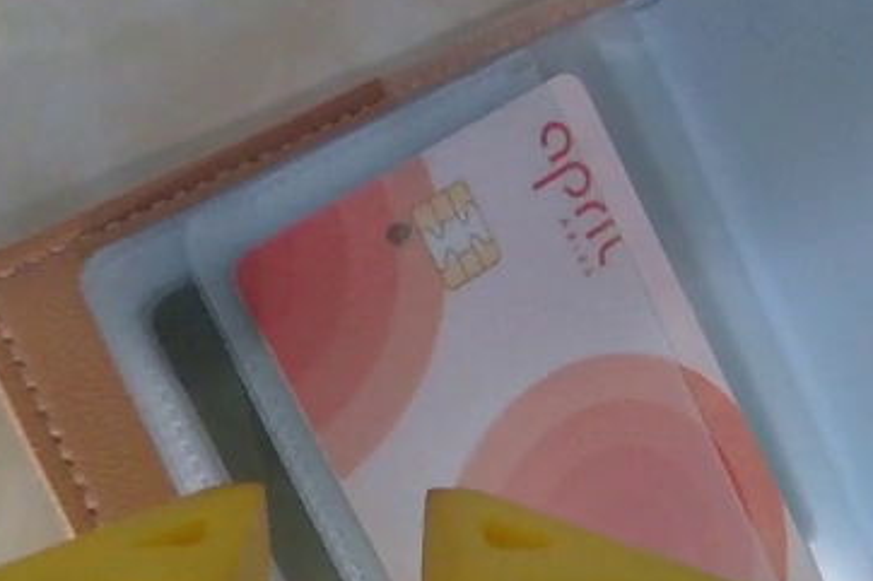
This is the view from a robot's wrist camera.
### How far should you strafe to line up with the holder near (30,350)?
left: 36 mm

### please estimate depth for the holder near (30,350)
~107 mm

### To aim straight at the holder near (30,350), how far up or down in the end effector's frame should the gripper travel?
up: 9 mm

